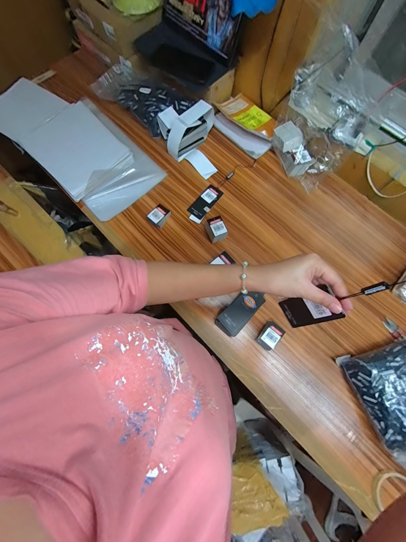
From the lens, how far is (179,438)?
0.748ft

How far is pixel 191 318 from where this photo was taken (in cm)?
55.2

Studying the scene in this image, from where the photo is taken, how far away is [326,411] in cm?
50.1

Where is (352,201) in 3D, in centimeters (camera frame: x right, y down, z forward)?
(43.6, -20.3, 65.7)

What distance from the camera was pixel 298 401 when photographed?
1.659ft

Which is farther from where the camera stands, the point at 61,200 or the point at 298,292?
the point at 61,200

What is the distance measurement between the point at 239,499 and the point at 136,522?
2.126 feet

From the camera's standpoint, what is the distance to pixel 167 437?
22.5 centimetres

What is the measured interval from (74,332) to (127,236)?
44.5 cm

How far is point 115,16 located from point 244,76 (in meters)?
0.401

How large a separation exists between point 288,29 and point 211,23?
0.214m

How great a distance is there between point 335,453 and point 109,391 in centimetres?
54.2

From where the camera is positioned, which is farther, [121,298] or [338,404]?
[338,404]

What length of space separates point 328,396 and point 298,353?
107mm

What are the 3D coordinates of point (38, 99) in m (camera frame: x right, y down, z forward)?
(-0.508, -0.530, 0.698)

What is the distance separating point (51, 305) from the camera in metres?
0.233

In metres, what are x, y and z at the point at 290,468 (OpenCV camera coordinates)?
(0.263, 0.596, 0.682)

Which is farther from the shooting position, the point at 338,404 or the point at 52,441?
the point at 338,404

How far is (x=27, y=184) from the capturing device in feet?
2.145

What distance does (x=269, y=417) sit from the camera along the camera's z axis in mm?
944

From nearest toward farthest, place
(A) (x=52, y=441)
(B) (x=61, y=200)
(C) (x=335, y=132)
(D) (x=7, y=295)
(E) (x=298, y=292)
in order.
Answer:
(A) (x=52, y=441)
(D) (x=7, y=295)
(E) (x=298, y=292)
(C) (x=335, y=132)
(B) (x=61, y=200)

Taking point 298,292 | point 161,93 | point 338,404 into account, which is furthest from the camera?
point 161,93

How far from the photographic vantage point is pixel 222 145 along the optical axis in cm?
69.4
